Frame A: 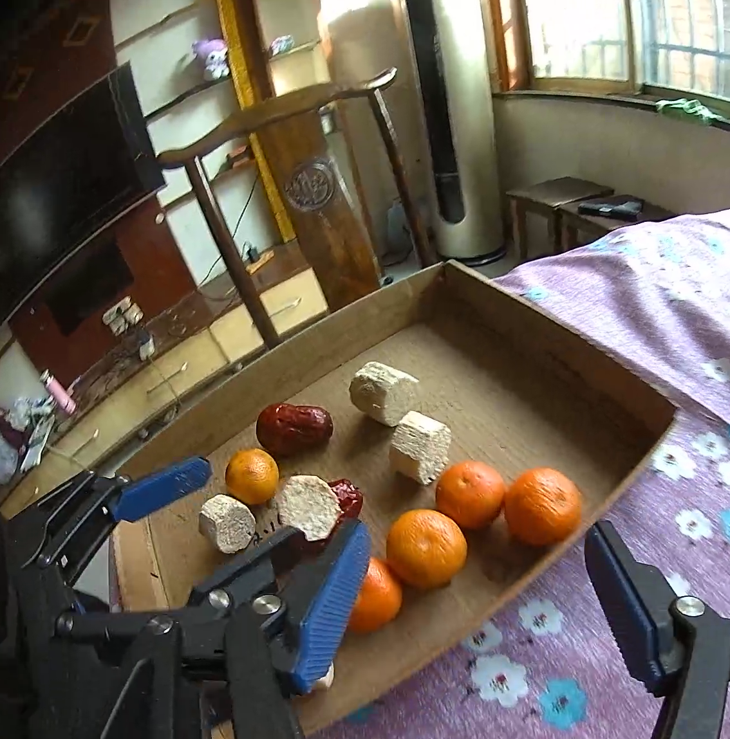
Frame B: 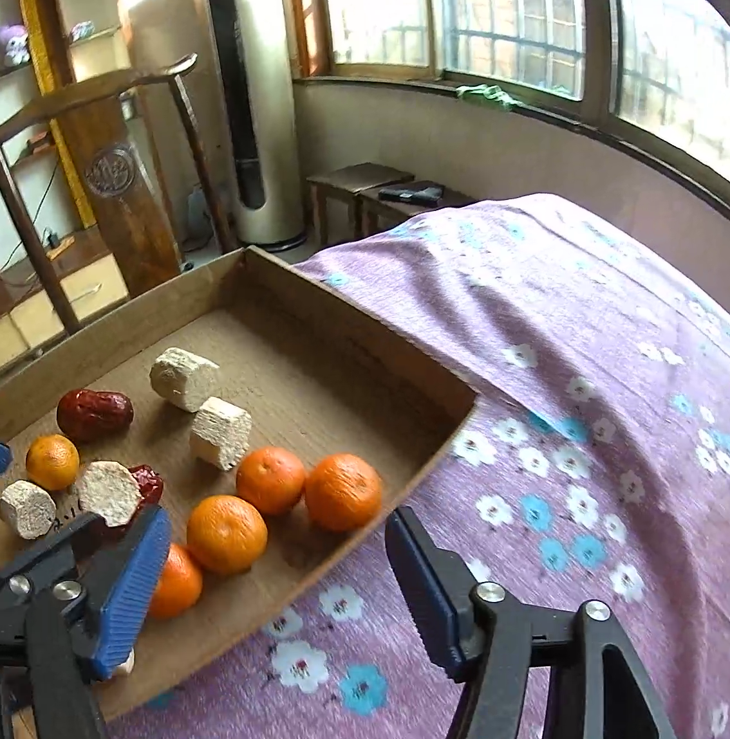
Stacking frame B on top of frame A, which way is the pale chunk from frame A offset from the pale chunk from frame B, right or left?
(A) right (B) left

A

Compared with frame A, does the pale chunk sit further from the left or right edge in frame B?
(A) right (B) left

A

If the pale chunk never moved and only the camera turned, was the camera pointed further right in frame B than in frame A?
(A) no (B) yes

B

